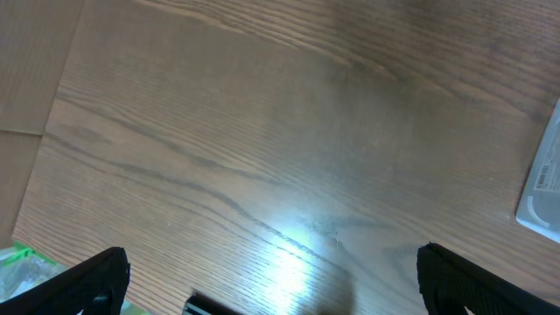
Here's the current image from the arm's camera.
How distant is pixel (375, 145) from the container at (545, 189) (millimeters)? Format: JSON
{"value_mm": 202}

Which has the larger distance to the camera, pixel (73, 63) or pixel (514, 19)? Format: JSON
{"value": "pixel (73, 63)"}

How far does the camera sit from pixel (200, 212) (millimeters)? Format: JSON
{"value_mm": 425}

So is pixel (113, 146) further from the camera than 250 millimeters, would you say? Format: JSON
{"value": true}

